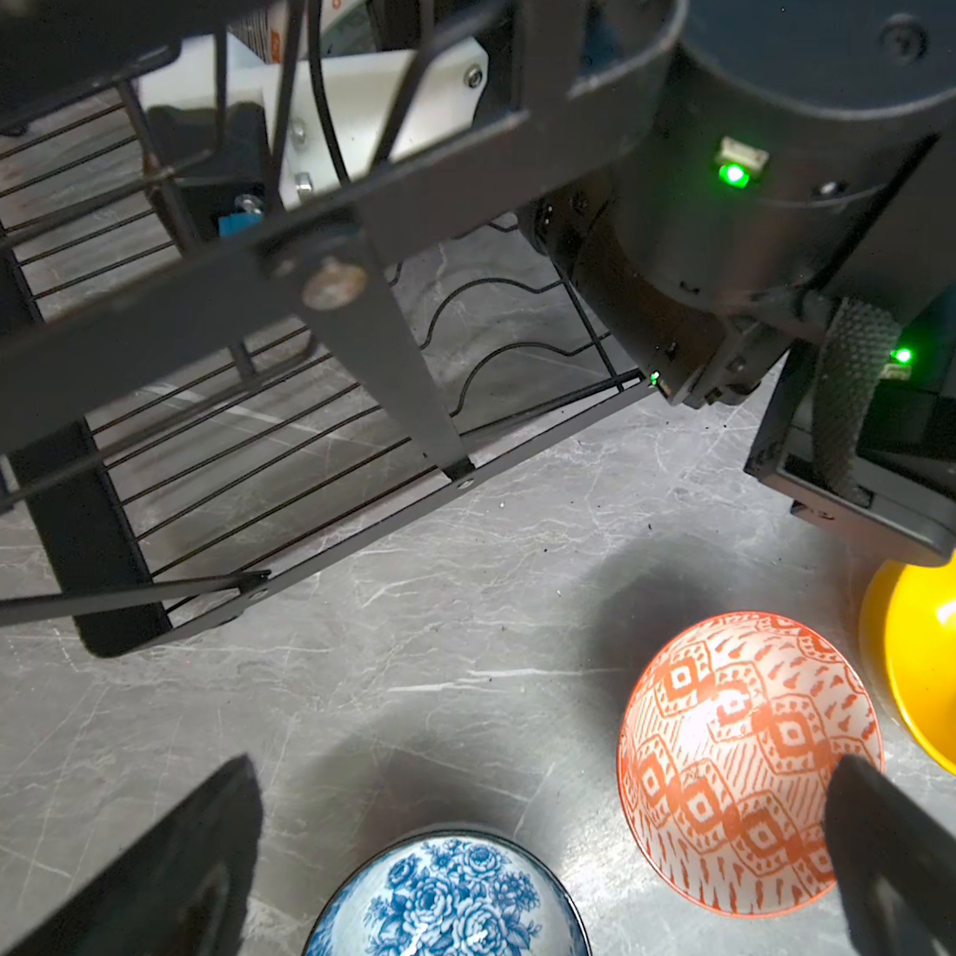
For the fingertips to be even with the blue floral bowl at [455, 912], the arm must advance 3.8 inches.
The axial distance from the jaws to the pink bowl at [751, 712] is 5.8 inches.
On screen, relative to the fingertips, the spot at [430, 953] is lower.
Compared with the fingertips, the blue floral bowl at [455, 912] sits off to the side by 1.7 inches left.
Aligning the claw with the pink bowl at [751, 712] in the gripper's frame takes 4.1 inches right and 6.0 inches down.
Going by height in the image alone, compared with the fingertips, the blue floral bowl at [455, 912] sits lower.
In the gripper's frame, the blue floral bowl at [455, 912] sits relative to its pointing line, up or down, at 8.5 inches down.
